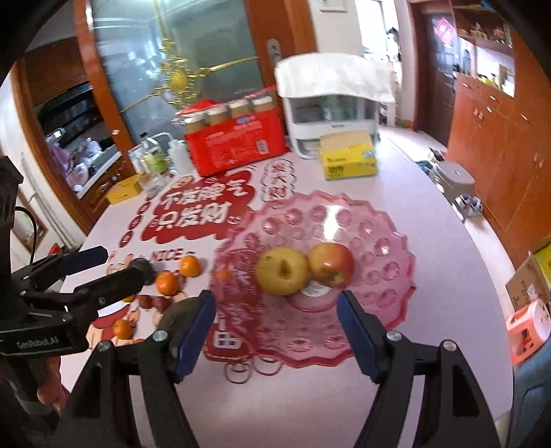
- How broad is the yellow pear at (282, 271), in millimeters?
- around 74 mm
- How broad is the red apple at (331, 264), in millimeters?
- around 62 mm
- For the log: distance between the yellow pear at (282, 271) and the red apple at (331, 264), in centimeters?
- around 6.5 cm
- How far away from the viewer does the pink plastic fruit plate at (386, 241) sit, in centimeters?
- around 27.9 cm
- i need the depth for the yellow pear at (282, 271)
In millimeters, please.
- around 277 mm
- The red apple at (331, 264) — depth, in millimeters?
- around 265 mm
